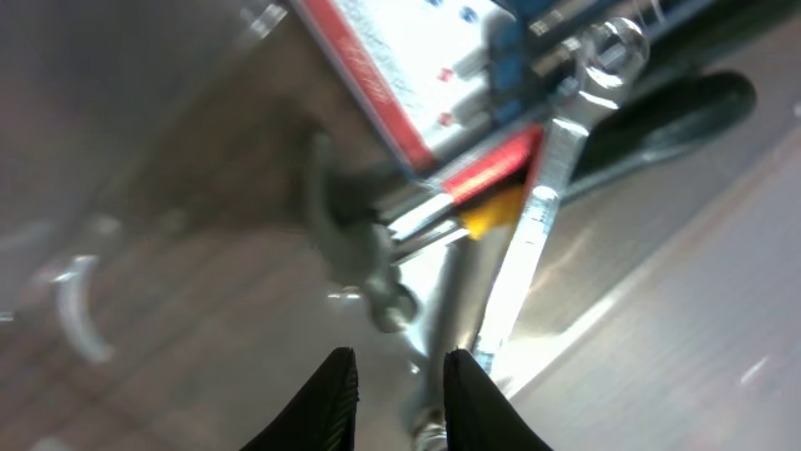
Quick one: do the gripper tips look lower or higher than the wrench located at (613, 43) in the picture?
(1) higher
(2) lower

2

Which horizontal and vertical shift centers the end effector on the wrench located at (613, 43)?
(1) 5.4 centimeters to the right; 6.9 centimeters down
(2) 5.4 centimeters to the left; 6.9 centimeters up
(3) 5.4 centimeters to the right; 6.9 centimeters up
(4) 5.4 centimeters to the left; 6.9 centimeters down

3

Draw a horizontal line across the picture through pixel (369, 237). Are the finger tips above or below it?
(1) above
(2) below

2

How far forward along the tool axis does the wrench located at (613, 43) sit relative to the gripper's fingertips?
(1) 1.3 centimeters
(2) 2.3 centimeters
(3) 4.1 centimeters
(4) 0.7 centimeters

3

